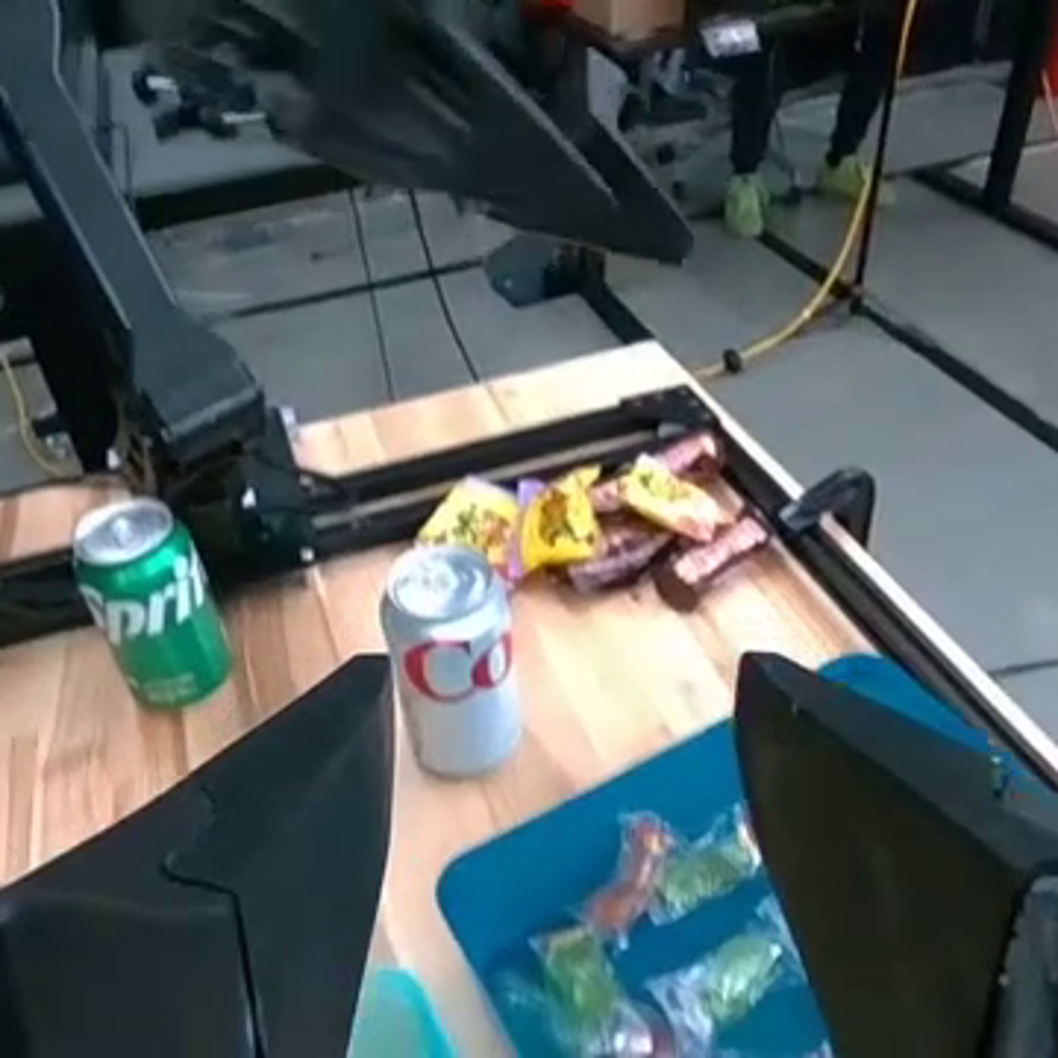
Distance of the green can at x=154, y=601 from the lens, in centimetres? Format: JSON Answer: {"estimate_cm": 52.1}
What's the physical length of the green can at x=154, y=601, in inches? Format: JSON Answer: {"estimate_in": 5.0}
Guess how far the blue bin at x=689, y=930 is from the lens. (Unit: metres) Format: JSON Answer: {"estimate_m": 0.438}
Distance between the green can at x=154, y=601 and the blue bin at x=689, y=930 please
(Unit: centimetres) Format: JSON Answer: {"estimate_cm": 32.2}
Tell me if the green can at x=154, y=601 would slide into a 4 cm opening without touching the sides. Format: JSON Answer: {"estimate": false}
